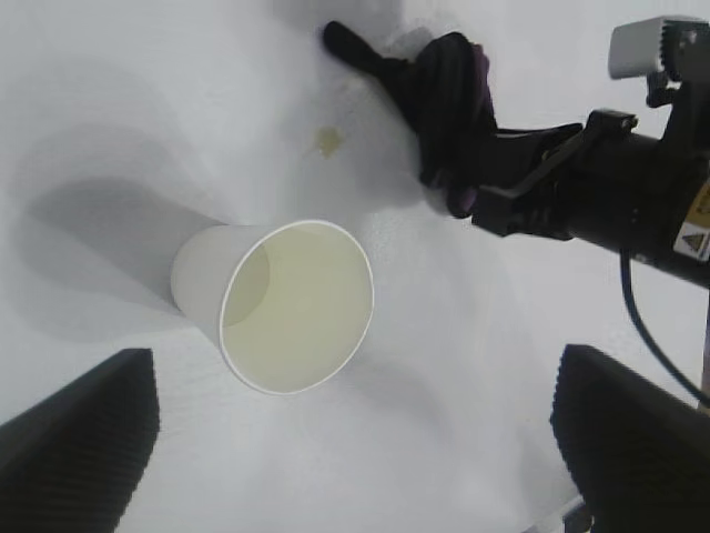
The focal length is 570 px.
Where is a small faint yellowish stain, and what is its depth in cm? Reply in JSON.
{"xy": [328, 139], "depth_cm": 30.6}
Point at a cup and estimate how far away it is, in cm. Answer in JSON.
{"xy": [282, 297], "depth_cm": 28.3}
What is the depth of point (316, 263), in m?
0.260
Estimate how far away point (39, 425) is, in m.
0.086
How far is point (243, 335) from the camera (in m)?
0.274
